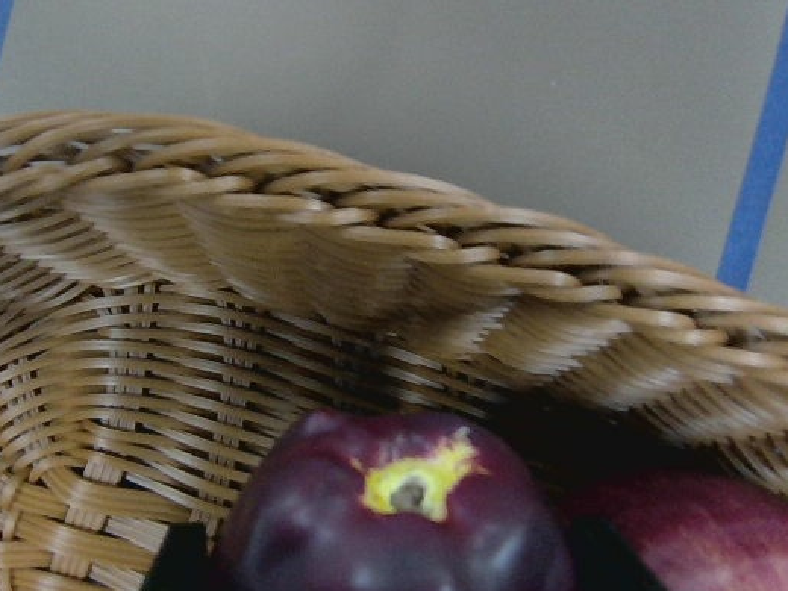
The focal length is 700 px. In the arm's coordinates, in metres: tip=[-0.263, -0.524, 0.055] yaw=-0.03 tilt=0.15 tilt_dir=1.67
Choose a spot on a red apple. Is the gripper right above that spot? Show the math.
Red apple: at (385, 534)
Spot straight below the gripper: (385, 544)
Offset right in the picture ≈ -0.001 m
Offset up in the picture ≈ 0.013 m
Picture right, in the arm's axes = (cos(yaw), sin(yaw)) = (cos(-0.03), sin(-0.03)) = (1.000, -0.030)
Picture up, in the arm's axes = (-sin(yaw), cos(yaw)) = (0.030, 1.000)
Move = offset right × picture right + offset up × picture up = -0.001 × (1.000, -0.030) + 0.013 × (0.030, 1.000) = (-0.001, 0.013) m
Target = tip + move = (-0.263, -0.524) + (-0.001, 0.013) = (-0.264, -0.511) m
Length of the move = √((-0.001)² + 0.013²) = 0.013 m
Lined up (within 0.02 m)? 0.013 < 0.02, so yes
